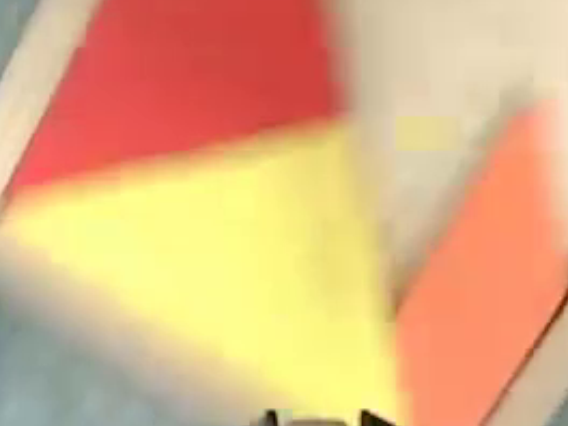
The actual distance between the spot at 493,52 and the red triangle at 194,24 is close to 2.0 inches.
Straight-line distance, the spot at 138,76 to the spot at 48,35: 0.7 inches.
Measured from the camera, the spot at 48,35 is 7.0 inches away.
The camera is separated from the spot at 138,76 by 7.0 inches.
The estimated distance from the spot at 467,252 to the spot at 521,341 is 0.7 inches.
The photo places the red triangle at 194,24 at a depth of 6.9 inches.
